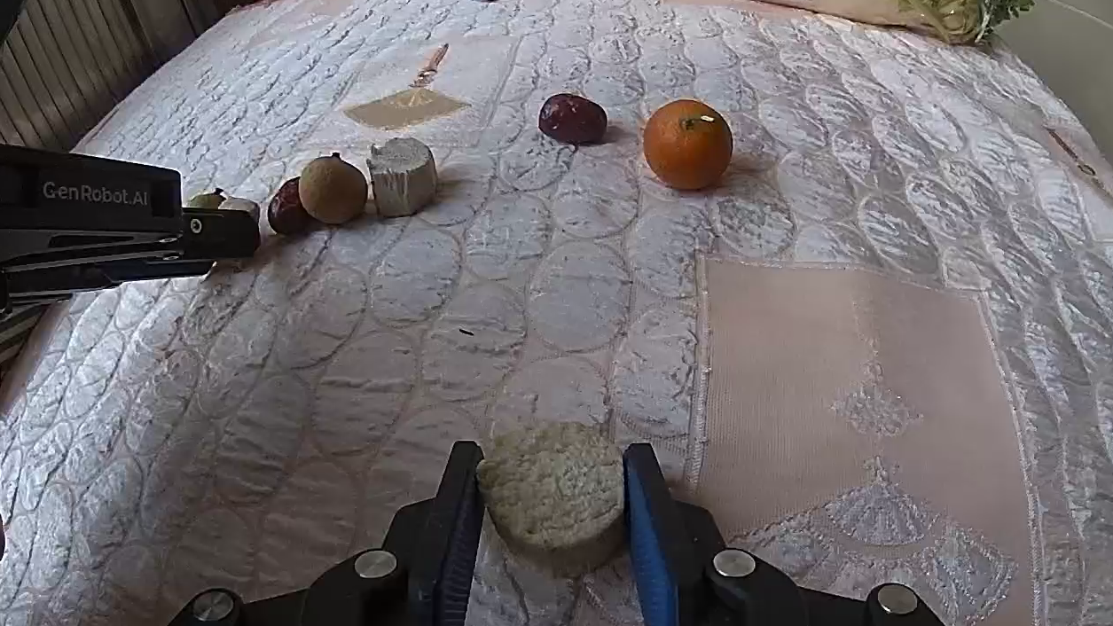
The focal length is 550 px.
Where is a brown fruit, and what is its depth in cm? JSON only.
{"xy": [687, 142], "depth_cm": 17.4}
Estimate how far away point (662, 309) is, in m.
0.159
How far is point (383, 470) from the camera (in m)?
0.137
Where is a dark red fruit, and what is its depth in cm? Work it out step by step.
Location: (569, 118)
Endpoints: (541, 109), (604, 130)
Span in pixels = √((604 − 541)² + (130 − 109)²) = 66 px
Actual span ≈ 2.7 cm
Distance = focal length × actual span ÷ span in pixels = 550 × 2.7 ÷ 66 = 22.5 cm
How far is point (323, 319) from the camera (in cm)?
17.4
